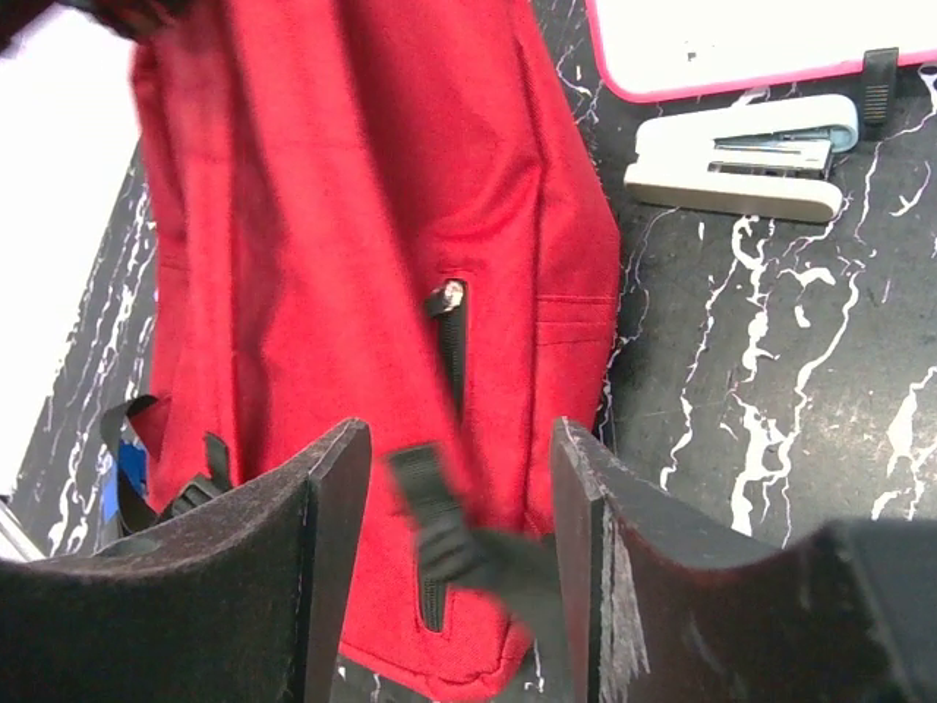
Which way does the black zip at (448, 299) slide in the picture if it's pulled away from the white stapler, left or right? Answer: Left
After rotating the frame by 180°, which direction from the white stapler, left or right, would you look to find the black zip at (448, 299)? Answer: Right
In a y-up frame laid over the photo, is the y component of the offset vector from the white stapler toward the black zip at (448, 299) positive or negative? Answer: Negative
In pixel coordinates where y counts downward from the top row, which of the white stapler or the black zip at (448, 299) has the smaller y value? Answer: The white stapler
